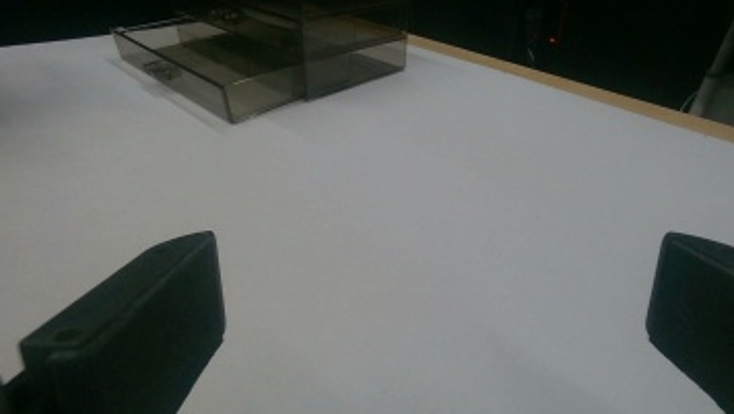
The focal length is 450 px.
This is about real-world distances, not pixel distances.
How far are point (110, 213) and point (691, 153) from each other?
0.410m

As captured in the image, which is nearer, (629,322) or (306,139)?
(629,322)

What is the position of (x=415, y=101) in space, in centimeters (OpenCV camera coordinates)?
(4.5, -9.6, 41.1)

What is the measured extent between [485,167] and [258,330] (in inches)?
7.65

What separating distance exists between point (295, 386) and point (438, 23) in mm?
1622

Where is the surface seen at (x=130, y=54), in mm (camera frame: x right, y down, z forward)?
(-241, -156, 469)

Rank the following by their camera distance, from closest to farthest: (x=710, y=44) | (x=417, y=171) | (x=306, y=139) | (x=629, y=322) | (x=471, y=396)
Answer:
1. (x=471, y=396)
2. (x=629, y=322)
3. (x=417, y=171)
4. (x=306, y=139)
5. (x=710, y=44)

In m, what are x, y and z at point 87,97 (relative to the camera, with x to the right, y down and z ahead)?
(-0.248, -0.097, 0.409)

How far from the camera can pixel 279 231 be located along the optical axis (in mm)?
252

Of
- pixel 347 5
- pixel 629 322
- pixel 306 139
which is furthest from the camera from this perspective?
pixel 347 5

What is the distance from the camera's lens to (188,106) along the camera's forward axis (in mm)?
397

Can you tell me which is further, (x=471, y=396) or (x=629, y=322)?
(x=629, y=322)

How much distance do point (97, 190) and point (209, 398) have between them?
0.178 meters

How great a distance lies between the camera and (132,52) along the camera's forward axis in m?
0.460

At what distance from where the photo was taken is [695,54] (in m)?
1.569

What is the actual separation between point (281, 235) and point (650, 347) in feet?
0.610

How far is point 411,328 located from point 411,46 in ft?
1.467

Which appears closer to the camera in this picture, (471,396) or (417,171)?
(471,396)

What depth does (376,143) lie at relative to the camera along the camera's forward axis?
0.344m

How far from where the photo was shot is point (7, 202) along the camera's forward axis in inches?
10.59

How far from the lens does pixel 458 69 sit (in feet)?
1.620

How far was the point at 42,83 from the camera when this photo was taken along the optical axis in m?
0.433

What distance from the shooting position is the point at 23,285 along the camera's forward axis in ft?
0.698
